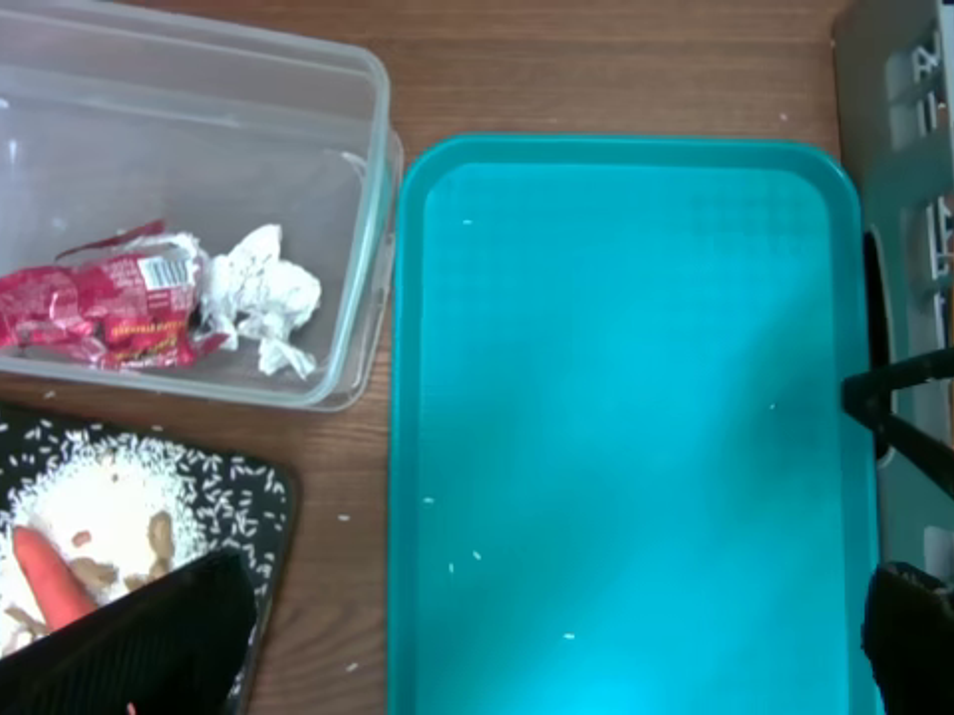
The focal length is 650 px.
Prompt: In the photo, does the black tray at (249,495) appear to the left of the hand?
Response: yes

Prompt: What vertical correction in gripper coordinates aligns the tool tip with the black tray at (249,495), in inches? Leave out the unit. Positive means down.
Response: 7.0

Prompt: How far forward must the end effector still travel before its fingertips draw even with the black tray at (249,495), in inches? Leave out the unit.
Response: 9.7

